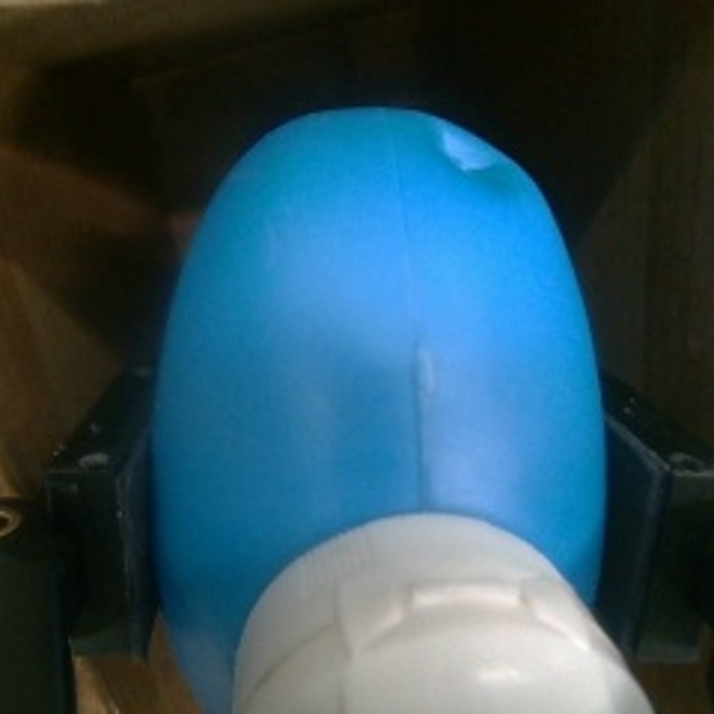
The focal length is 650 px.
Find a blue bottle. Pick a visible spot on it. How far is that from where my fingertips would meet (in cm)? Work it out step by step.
Where the fingertips would meet: at (352, 400), depth ~ 11.4 cm
Blue bottle: at (379, 391), depth ~ 7.1 cm
Ahead = object depth - fingertip depth = 7.1 - 11.4 = -4.3 cm
Right of the fingertips ~ -0.1 cm
Down from the fingertips ~ -0.4 cm
Distance = sqrt(ahead**2 + right**2 + down**2) = sqrt((-4.3)**2 + (-0.1)**2 + (-0.4)**2) = 4.3 cm
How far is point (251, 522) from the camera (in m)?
0.07
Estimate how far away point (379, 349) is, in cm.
7.2
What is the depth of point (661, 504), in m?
0.08
